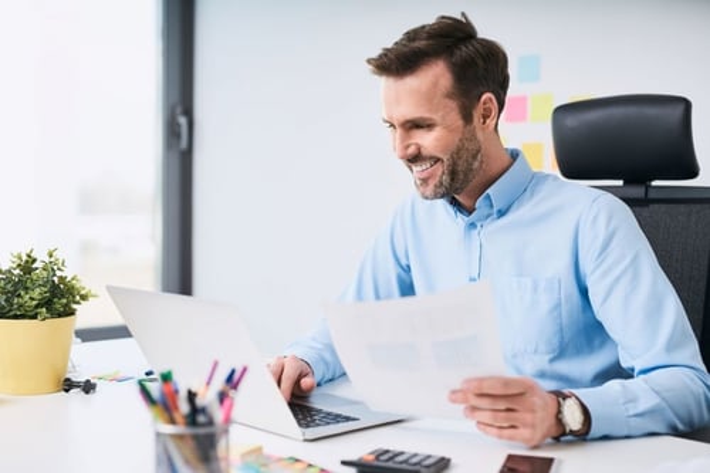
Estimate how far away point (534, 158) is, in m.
2.492
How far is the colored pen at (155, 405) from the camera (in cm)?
77.4
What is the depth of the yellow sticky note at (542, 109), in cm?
247.5
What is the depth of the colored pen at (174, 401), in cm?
78.6
